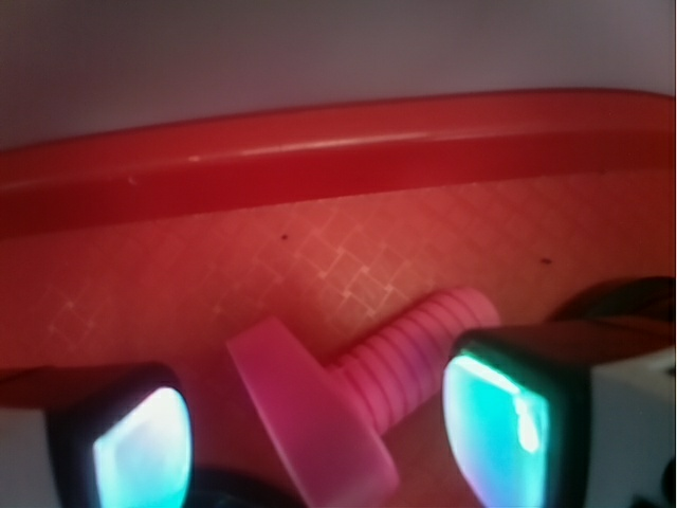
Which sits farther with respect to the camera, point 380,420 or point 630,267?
point 630,267

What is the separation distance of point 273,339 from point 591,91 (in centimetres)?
11.3

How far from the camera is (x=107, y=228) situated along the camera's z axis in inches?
3.77

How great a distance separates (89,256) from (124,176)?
2.6 cm

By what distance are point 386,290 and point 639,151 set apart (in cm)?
9.1

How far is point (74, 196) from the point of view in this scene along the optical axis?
89 millimetres

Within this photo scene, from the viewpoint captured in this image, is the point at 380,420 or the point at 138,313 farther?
the point at 138,313

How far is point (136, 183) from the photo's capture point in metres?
0.089

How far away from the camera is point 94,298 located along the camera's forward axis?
0.093 m

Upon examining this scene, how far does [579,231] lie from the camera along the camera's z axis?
100mm

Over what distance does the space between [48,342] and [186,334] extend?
4.0 centimetres

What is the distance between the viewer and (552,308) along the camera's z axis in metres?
0.097

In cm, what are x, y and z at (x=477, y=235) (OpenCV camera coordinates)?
(4.5, -0.7, 9.9)

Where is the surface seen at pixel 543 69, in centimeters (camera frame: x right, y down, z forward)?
(5.9, -5.1, 8.8)

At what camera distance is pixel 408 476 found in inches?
3.54

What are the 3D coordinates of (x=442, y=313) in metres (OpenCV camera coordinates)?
(0.029, 0.013, 0.082)

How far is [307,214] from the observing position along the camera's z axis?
0.097 metres

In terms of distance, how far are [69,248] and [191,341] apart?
0.044 m

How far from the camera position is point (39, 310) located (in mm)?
92

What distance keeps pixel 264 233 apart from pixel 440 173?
0.170ft
